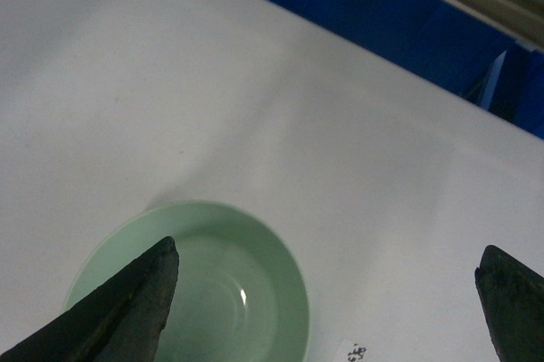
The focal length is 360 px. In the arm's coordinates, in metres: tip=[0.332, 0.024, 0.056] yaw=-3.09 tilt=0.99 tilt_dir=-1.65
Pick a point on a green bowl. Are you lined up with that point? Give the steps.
Green bowl: pixel (227, 299)
Spot straight below the gripper: (271, 300)
Error right in the image ~ -0.027 m
Error up in the image ~ 0.000 m
Image right, in the arm's axes = (cos(yaw), sin(yaw)) = (cos(-3.09), sin(-3.09)) = (-0.999, -0.052)
Image up, in the arm's axes = (-sin(yaw), cos(yaw)) = (0.052, -0.999)
Move = error right * image right + error up * image up = -0.027 * (-0.999, -0.052) + 0.000 * (0.052, -0.999) = (0.027, 0.001) m
New position = tip + move = (0.332, 0.024) + (0.027, 0.001) = (0.359, 0.025) m
Distance to move = sqrt(0.027**2 + 0.001**2) = 0.027 m
Lined up (within 0.02 m)? 0.027 >= 0.02, so no
